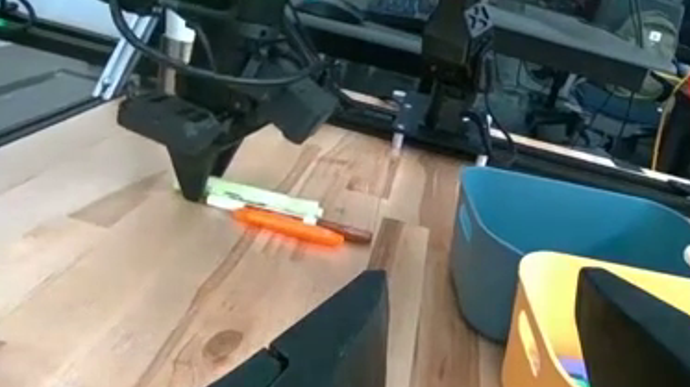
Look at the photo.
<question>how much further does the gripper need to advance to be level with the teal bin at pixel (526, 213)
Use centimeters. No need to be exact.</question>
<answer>Still 37 cm.</answer>
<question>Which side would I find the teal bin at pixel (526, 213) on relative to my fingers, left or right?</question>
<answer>From what I can see, right.</answer>
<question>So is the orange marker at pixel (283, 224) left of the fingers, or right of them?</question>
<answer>Looks like left.</answer>
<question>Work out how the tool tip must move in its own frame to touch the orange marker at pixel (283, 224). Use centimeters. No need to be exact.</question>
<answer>Move 12 cm left, 14 cm down and 34 cm forward.</answer>
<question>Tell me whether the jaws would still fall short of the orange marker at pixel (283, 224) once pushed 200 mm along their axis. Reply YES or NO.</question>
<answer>YES</answer>
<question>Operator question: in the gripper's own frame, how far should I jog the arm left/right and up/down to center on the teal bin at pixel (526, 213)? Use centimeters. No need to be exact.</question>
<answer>The in-plane displacement from the gripper axis to the teal bin at pixel (526, 213) amounts to 7 cm right and 14 cm down.</answer>
